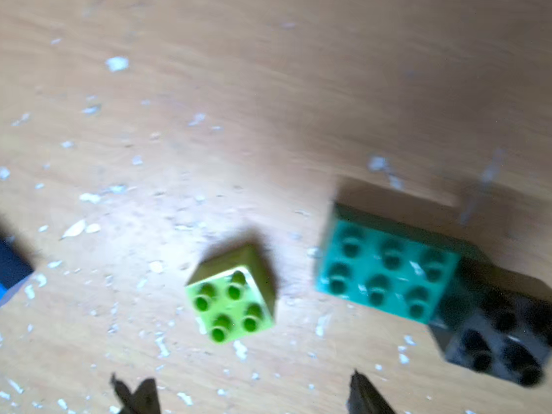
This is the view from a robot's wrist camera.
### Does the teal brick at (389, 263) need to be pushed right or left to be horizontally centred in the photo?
Left.

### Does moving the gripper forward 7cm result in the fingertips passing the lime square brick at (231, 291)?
Yep.

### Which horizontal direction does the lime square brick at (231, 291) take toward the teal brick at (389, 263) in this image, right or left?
Right.

